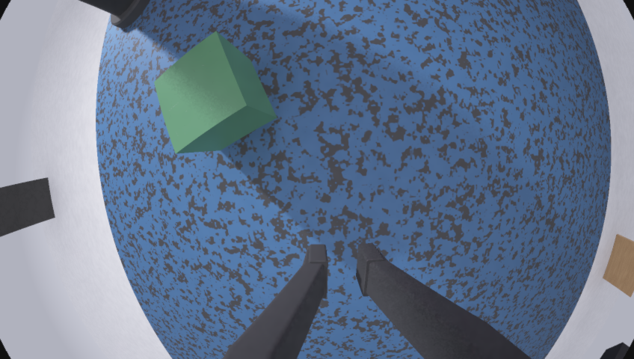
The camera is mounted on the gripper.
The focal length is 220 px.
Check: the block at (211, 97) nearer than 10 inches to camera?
yes
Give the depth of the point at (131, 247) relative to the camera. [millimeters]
229 millimeters
